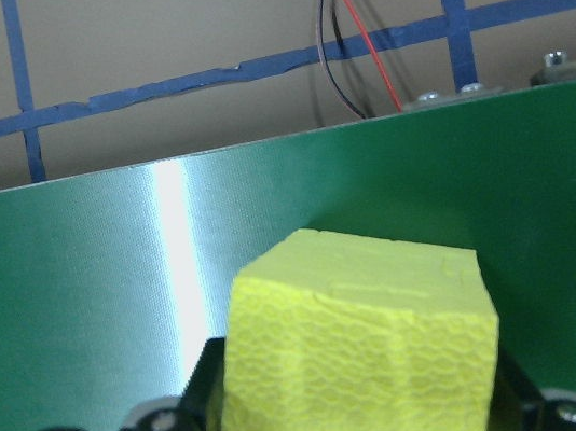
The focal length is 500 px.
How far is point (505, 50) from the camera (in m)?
0.222
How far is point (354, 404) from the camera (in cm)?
11.9
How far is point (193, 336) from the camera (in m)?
0.187
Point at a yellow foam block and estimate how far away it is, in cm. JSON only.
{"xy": [357, 333], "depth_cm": 11.7}
